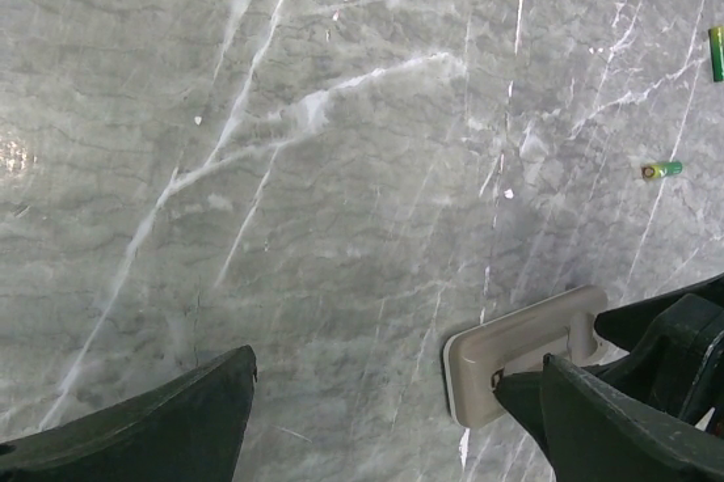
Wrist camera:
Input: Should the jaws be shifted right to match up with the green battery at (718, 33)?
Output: Yes
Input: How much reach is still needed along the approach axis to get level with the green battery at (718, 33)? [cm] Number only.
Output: 36.2
